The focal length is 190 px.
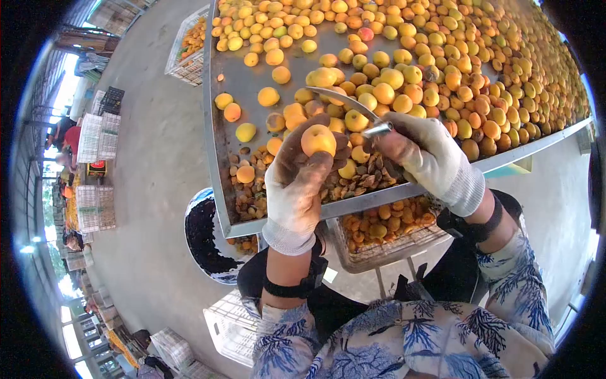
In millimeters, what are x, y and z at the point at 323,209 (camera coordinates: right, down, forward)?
(25, 41, 340)

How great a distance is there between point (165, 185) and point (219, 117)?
3.100 feet

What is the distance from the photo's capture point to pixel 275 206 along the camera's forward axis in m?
0.209

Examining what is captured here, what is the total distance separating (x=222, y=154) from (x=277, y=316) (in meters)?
0.354

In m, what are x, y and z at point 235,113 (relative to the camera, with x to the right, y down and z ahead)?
(-0.177, -0.176, 0.417)

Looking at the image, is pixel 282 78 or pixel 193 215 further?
pixel 193 215

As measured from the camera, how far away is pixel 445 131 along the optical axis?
0.150 metres

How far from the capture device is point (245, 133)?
0.398m

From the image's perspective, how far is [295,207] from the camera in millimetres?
192

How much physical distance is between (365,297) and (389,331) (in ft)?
2.032

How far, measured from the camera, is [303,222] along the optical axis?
0.677 ft

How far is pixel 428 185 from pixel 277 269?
8.30 inches

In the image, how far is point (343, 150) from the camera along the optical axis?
0.776ft

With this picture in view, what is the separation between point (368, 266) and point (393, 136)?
16.97 inches

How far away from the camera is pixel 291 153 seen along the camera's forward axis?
20.8 cm

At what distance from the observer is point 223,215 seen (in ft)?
1.256

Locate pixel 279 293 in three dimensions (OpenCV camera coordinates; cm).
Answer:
(-4.2, 15.0, 24.1)

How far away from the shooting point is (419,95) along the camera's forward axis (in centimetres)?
29.1

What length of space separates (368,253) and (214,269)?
0.524 m
